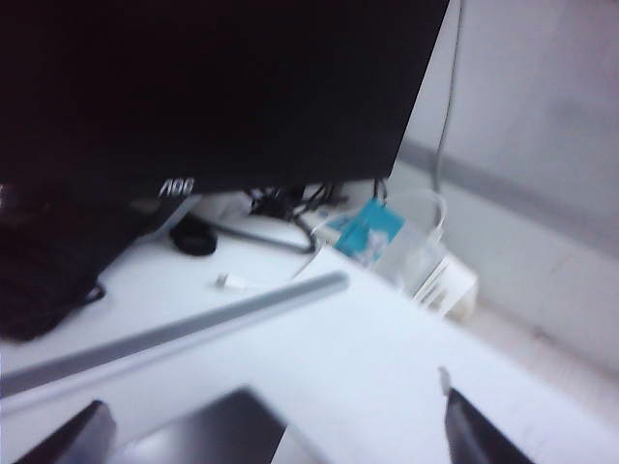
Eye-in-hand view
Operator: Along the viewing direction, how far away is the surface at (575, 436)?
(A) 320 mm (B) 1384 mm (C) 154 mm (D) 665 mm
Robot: A
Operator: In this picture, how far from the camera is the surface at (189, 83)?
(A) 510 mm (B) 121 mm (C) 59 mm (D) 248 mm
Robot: D
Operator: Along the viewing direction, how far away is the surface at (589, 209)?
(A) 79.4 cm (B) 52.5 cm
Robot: B
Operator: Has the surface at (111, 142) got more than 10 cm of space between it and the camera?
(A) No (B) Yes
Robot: B
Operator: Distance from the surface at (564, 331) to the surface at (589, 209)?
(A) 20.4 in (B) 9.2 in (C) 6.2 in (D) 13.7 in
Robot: C
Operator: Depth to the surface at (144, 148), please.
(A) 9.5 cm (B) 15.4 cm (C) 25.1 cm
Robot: C
